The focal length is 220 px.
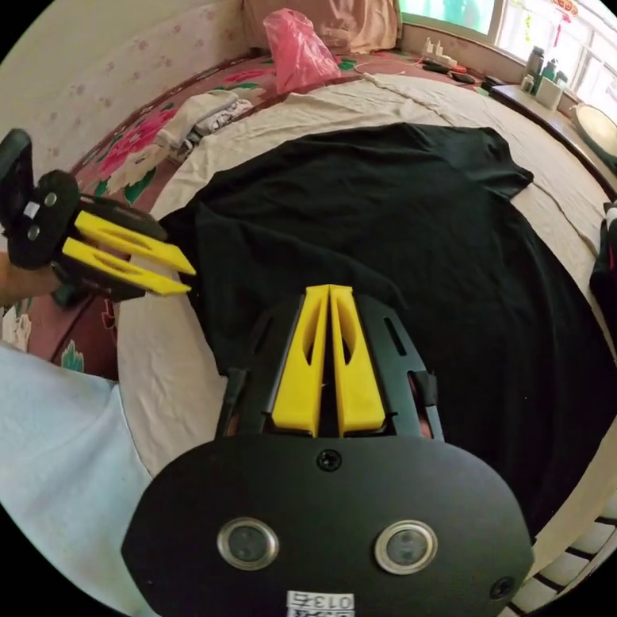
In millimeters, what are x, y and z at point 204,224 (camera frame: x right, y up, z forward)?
(-137, 107, 259)

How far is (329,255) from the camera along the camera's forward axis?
0.752 feet

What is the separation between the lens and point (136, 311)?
25.6 cm

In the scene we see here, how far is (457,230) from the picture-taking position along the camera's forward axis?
22.2 cm

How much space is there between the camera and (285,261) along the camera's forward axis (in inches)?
9.23

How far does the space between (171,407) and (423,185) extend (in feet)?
1.364

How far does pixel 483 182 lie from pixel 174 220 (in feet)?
1.512

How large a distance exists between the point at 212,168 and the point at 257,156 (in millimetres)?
90

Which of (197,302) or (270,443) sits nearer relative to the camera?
(270,443)

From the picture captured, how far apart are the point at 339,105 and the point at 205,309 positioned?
0.465m

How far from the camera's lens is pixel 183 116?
1.286 ft

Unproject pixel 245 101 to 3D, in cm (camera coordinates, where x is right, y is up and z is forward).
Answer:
(-20.4, 60.9, 47.1)

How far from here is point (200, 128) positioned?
40.8cm

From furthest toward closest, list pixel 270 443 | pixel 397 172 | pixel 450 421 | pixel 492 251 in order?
pixel 397 172, pixel 492 251, pixel 450 421, pixel 270 443

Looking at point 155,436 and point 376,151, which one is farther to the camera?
point 376,151

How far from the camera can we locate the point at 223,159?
1.057 ft

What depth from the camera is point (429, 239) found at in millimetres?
224

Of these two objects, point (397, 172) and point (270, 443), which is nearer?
point (270, 443)

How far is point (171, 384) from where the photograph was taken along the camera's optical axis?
0.717 ft

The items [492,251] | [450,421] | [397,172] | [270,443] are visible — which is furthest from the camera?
[397,172]

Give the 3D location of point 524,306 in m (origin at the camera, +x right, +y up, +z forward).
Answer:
(0.249, -0.003, 0.181)

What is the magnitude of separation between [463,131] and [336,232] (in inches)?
14.99

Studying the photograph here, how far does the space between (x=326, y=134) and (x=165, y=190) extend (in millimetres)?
302
